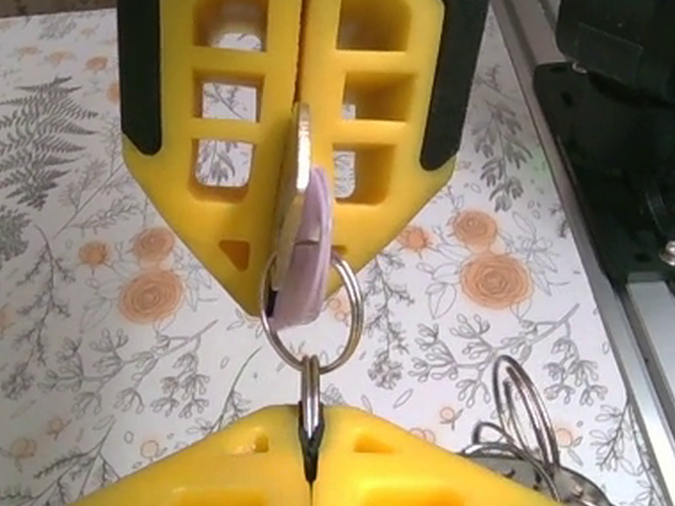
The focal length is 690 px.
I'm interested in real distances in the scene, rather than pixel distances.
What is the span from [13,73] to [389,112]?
0.567m

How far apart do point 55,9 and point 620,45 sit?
0.583 metres

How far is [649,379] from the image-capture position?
370 millimetres

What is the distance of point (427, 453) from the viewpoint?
0.080 metres

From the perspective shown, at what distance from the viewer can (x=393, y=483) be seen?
0.074m

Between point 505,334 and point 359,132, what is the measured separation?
29.9 cm

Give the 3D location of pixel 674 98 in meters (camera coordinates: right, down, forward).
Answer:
(0.177, -0.082, 0.368)

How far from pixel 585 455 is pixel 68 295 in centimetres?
29.9

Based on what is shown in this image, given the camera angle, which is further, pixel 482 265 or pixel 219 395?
pixel 482 265

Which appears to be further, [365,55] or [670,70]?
[670,70]

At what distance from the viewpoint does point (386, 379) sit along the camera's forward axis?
14.60 inches

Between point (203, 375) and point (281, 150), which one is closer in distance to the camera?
point (281, 150)

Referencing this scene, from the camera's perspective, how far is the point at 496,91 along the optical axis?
0.518 meters

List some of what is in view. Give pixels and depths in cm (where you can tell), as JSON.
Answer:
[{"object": "keyring", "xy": [356, 308]}, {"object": "key", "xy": [301, 249], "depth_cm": 9.5}]

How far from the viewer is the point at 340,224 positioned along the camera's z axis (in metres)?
0.111

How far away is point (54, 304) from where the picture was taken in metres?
0.414

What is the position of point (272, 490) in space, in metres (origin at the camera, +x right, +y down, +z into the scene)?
(-0.007, 0.024, 0.072)

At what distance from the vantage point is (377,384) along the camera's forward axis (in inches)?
14.52
